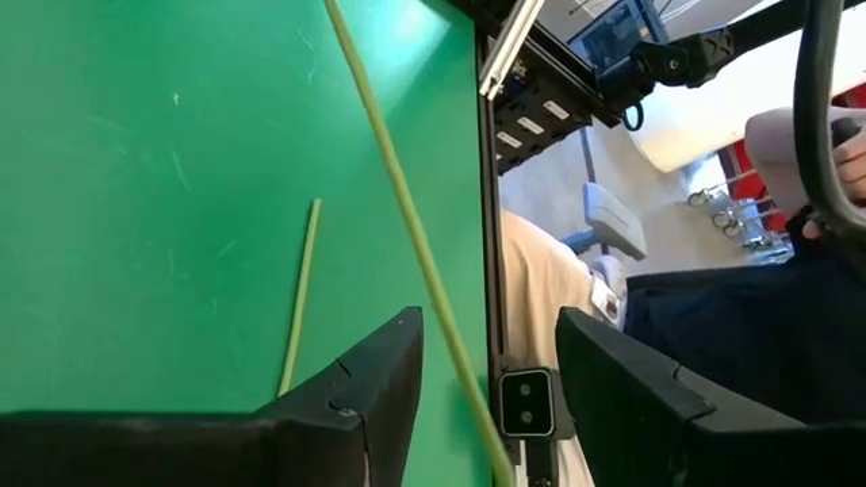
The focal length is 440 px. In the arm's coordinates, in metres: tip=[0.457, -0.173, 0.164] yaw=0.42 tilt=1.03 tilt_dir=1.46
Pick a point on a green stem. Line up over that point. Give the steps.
Green stem: pixel (418, 244)
Where the gripper would land: (246, 402)
Gap right in the picture ≈ 0.101 m
Gap up in the picture ≈ 0.125 m
Picture right, in the arm's axes = (cos(yaw), sin(yaw)) = (cos(0.42), sin(0.42)) = (0.913, 0.408)
Picture up, in the arm's axes = (-sin(yaw), cos(yaw)) = (-0.408, 0.913)
Move = gap right * picture right + gap up * picture up = 0.101 * (0.913, 0.408) + 0.125 * (-0.408, 0.913) = (0.041, 0.155) m
New position = tip + move = (0.457, -0.173) + (0.041, 0.155) = (0.498, -0.018) m
Length of the move = sqrt(0.041^2 + 0.155^2) = 0.160 m
Lined up already (within 0.02 m)? 0.160 >= 0.02, so no
